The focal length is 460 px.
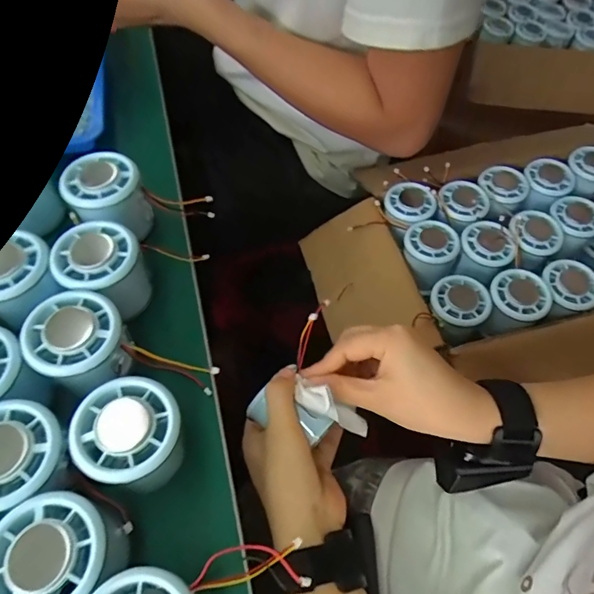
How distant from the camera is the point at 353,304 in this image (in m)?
0.476

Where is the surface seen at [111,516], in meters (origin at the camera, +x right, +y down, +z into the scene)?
(-0.107, 0.126, 0.263)

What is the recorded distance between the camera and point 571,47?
2.809 feet

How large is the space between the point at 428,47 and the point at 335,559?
14.50 inches

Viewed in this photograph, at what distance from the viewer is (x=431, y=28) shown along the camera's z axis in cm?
33.2

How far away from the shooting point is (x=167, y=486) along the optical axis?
0.293 metres

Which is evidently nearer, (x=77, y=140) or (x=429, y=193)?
(x=77, y=140)

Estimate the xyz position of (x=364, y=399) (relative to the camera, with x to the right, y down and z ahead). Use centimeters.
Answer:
(5.0, 7.6, 33.8)

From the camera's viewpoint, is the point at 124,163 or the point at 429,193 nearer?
the point at 124,163

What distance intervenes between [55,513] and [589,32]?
1112 millimetres

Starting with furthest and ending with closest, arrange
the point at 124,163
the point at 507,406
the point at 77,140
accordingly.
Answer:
the point at 77,140, the point at 124,163, the point at 507,406

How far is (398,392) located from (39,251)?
0.271m

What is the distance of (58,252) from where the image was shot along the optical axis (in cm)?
31.3

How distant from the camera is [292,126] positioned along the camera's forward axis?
1.988 ft

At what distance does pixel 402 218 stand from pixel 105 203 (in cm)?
31.1

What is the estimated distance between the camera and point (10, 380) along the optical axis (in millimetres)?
267

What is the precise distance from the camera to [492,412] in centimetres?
31.9

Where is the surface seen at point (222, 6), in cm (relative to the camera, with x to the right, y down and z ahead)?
(-7.0, -27.5, 43.2)

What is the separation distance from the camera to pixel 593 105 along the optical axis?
859 millimetres

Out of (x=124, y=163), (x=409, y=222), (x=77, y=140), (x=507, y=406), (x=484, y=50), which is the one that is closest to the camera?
(x=507, y=406)

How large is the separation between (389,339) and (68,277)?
227mm

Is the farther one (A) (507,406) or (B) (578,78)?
(B) (578,78)

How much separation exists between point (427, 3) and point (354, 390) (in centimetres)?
28.2
